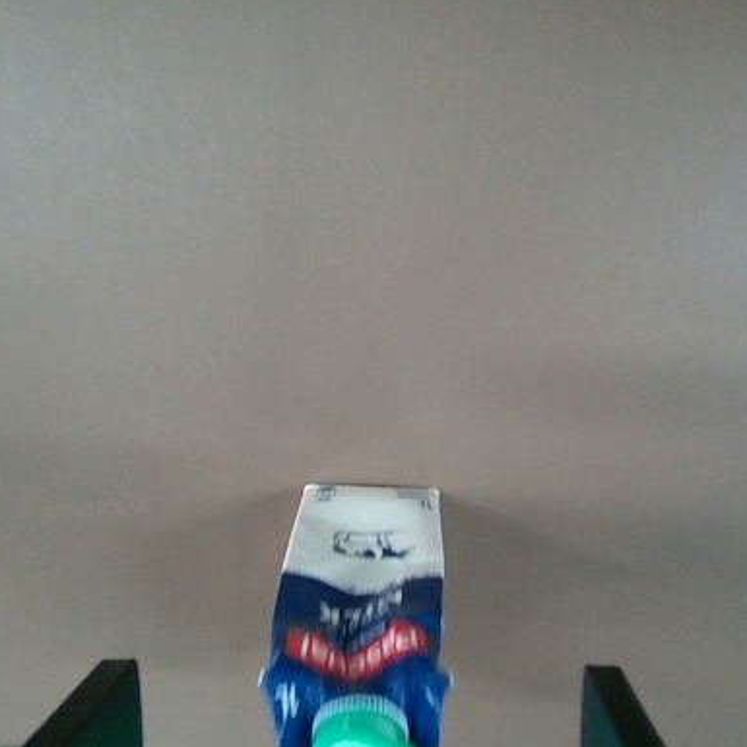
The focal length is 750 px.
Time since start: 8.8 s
Q: Can you tell me the distance from the gripper's fingers to the carton located at (356, 718)?
A: Around 8.1 cm.
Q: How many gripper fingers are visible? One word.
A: Two
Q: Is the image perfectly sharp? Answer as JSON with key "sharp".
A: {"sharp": false}
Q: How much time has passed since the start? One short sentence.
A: 8.8 s have passed since the start.
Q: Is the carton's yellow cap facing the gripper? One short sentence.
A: The cap facing the gripper is green, not yellow.
